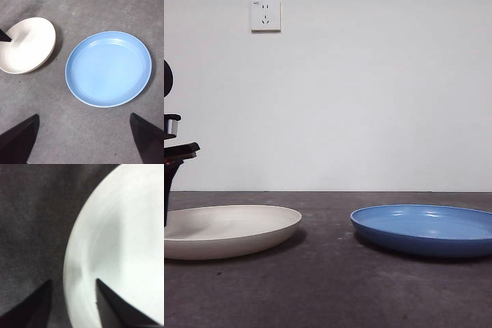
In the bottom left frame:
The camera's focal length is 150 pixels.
- Which is further into the scene, the white plate seen at (126, 246) or pixel (145, 323)?
= white plate seen at (126, 246)
- Where along the depth axis is pixel (100, 175), counting from the camera? Use centimetres.
= 13.5
- From pixel (142, 217), how far is the white plate seen at (126, 246)? Use centimetres.
= 3.0
- I'd like the distance from the camera to pixel (66, 221). Use centimetres.
= 13.3
- Please identify which of pixel (0, 230) and pixel (142, 217) is nearest the camera.
= pixel (0, 230)
- Are the camera and pixel (74, 205) separated by more than 8 centimeters? Return a boolean.
= True
